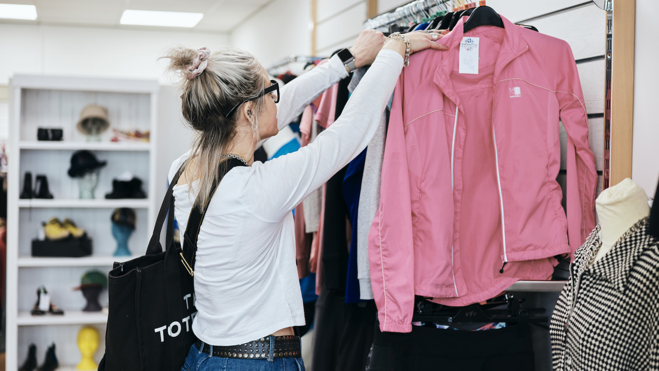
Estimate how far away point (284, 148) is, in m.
2.77
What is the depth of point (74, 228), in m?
3.45
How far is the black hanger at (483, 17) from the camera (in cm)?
160.9
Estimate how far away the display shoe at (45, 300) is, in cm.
339.3
